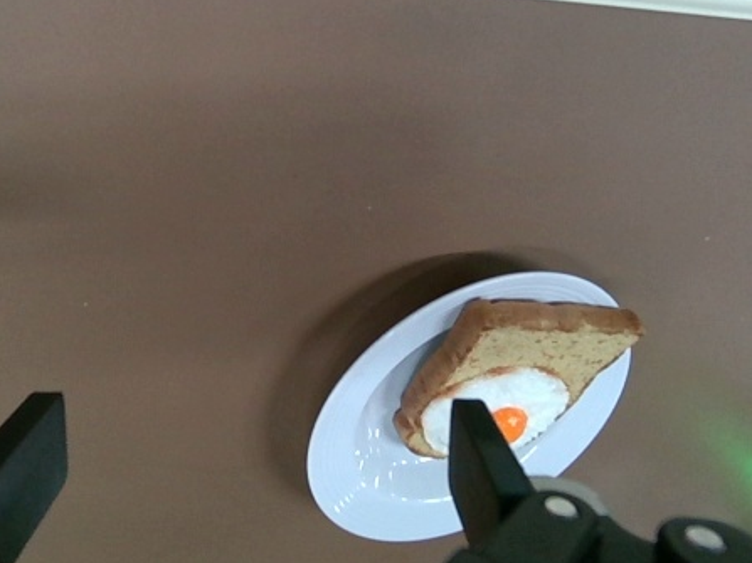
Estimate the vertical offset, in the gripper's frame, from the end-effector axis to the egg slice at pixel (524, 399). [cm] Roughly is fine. down by 8
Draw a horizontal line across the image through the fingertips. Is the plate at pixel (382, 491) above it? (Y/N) N.
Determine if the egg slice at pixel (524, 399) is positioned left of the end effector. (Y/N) N.
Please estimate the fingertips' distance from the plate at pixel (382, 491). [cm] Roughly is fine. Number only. 29
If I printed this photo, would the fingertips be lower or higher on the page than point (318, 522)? Higher.
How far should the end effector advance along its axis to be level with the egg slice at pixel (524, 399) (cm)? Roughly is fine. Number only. 21
